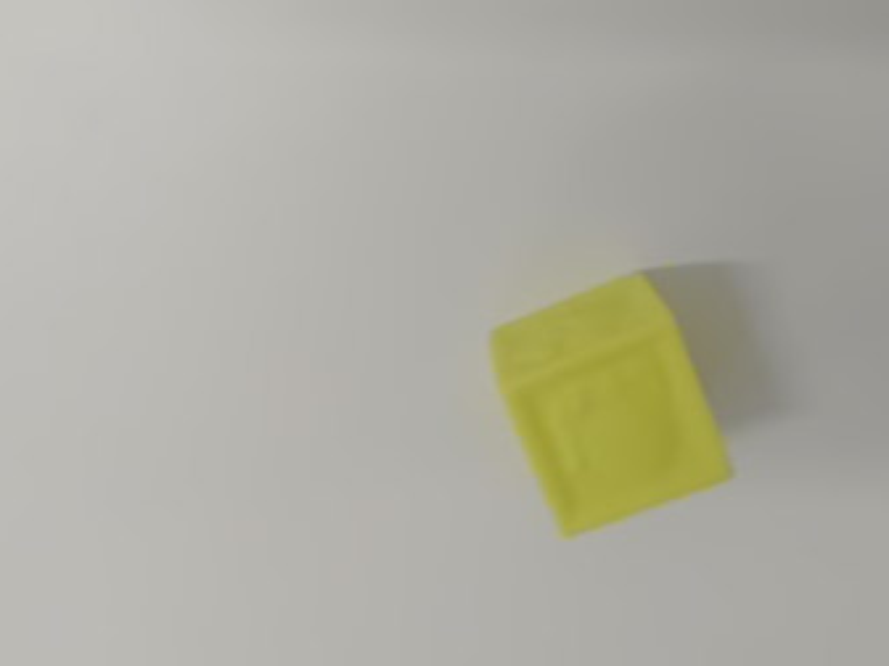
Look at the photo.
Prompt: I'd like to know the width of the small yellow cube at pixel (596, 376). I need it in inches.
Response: 2

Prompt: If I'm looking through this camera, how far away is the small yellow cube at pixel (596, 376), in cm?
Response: 39

